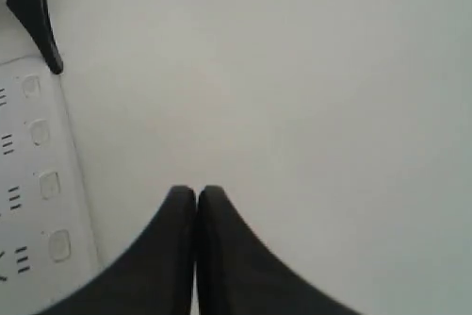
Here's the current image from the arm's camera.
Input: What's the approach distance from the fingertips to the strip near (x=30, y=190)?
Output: 18.4 cm
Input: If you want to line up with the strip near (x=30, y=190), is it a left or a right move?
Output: left
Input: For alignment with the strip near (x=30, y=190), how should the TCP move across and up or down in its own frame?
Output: 11.0 cm left, then 9.0 cm down
